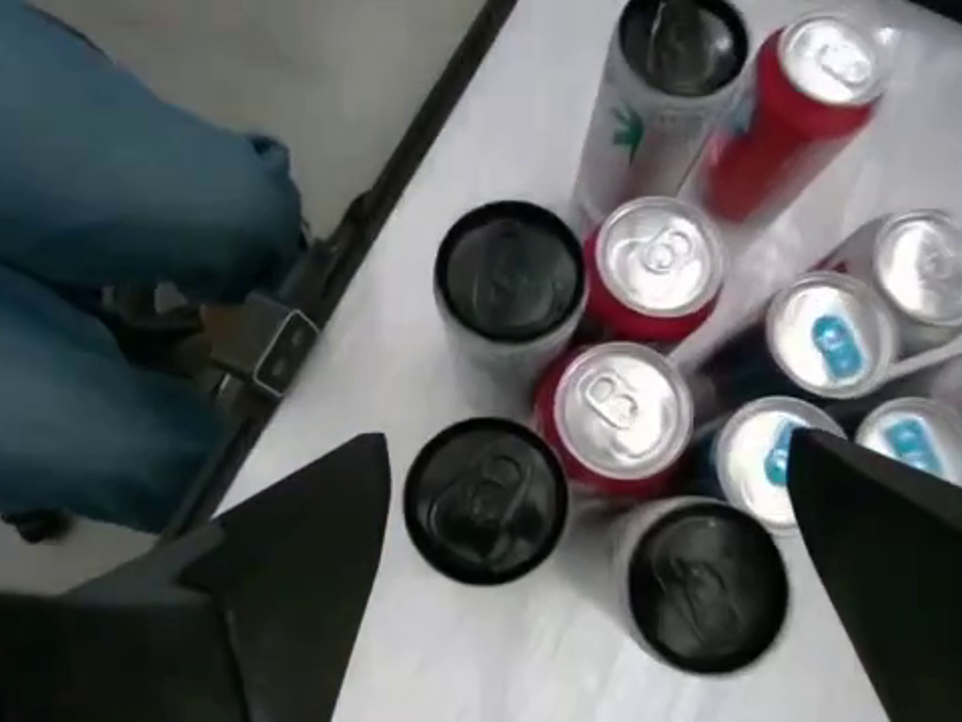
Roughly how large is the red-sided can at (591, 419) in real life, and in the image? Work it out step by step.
Physical size: about 6.1 cm
Endpoints: (536, 419), (692, 419)
Apparent size = 692 - 536 = 156 px
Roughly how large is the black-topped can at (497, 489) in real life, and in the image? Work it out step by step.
Physical size: about 5.4 cm
Endpoints: (427, 560), (544, 444)
Apparent size = sqrt((544 - 427)^2 + (560 - 444)^2) = 165 px
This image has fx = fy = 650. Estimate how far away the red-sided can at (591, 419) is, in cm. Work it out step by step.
Depth = focal length * physical size / apparent size = 650 * 6.1 / 156 = 25.4 cm
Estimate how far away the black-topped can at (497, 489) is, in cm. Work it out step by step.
Depth = focal length * physical size / apparent size = 650 * 5.4 / 165 = 21.3 cm
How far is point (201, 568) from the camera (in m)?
0.062
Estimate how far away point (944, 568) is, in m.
0.073
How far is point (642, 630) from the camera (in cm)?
20.6
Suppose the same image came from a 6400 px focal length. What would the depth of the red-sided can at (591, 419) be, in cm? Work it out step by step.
Depth = focal length * physical size / apparent size = 6400 * 6.1 / 156 = 250.3 cm
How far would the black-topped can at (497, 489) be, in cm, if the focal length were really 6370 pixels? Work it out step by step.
Depth = focal length * physical size / apparent size = 6370 * 5.4 / 165 = 208.5 cm
